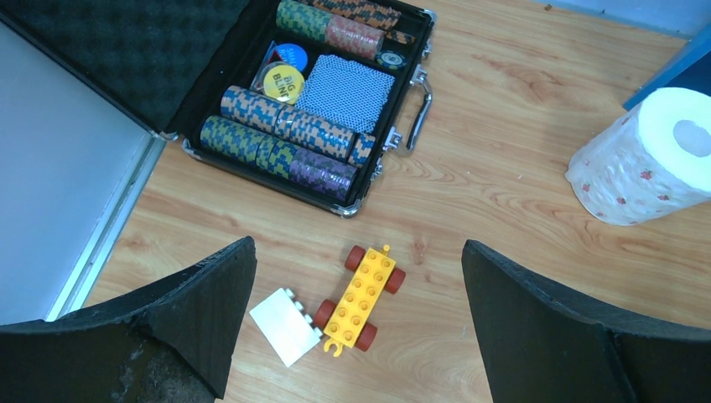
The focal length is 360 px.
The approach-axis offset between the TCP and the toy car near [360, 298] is 74 mm.
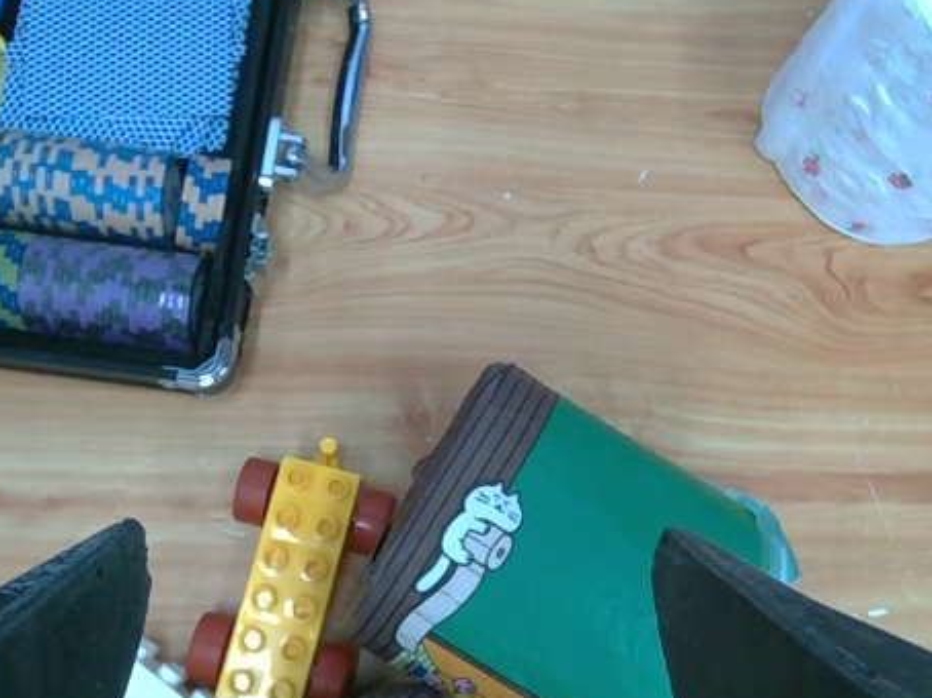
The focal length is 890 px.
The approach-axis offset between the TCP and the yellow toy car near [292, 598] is 86 mm.
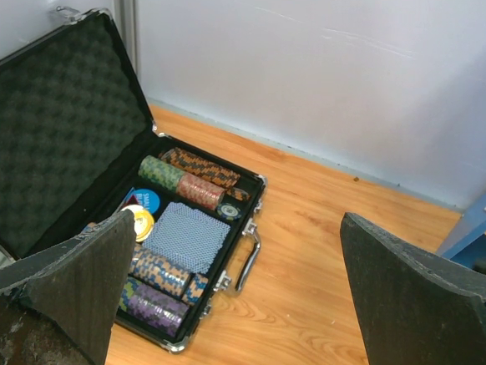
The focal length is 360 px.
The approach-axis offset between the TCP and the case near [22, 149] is 209 mm.
